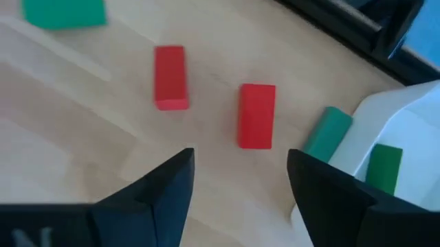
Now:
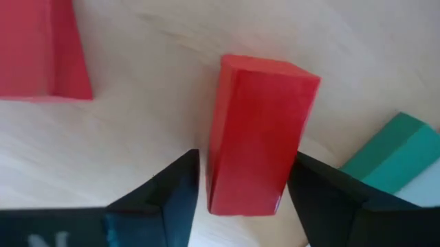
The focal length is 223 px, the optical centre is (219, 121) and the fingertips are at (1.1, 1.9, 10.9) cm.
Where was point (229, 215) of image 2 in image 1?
[248, 148]
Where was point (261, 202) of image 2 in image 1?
[265, 140]
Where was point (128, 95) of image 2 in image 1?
[202, 105]
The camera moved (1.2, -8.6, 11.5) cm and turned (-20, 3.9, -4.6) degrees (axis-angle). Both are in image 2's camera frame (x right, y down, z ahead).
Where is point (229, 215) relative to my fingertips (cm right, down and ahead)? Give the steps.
Match in image 1: (248, 148)
Lens distortion: small
Corrected for the turn = (248, 148) rotated by (20, -3.9, 4.6) degrees = (234, 71)
Parallax in y = 71 - 215 = -144 px
Pixels from centre = 71 - 121 = -50 px
Depth = (focal length * move down - pixels from centre * move ahead) / parallax = (223 * (-8.6) - (-50) * 11.5) / (-144) = (-1917.8 - (-575)) / (-144) = -1342.8 / (-144) = 9.3 cm
Right of the camera = (x - centre x) * depth / focal length = (229 - 219) * 9.3 / 223 = 0.4 cm
Down from the camera = (y - centre y) * depth / focal length = (215 - 121) * 9.3 / 223 = 3.9 cm
From the fingertips = (right, down, depth) - fingertips = (0.4, 3.9, 9.3) - (1.1, 1.9, 10.9) = (-0.7, 2.0, -1.6) cm
Between the fingers? maybe
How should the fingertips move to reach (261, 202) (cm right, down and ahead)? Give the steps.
Match in image 1: (265, 140)
Lens distortion: small
Corrected for the turn = (265, 140) rotated by (20, -3.9, 4.6) degrees = (252, 64)
Parallax in y = 64 - 202 = -138 px
Pixels from centre = 64 - 121 = -57 px
Depth = (focal length * move down - pixels from centre * move ahead) / parallax = (223 * (-8.6) - (-57) * 11.5) / (-138) = (-1917.8 - (-655.5)) / (-138) = -1262.3 / (-138) = 9.1 cm
Right of the camera = (x - centre x) * depth / focal length = (261 - 219) * 9.1 / 223 = 1.7 cm
Down from the camera = (y - centre y) * depth / focal length = (202 - 121) * 9.1 / 223 = 3.3 cm
From the fingertips = (right, down, depth) - fingertips = (1.7, 3.3, 9.1) - (1.1, 1.9, 10.9) = (0.6, 1.4, -1.8) cm
Between the fingers? yes
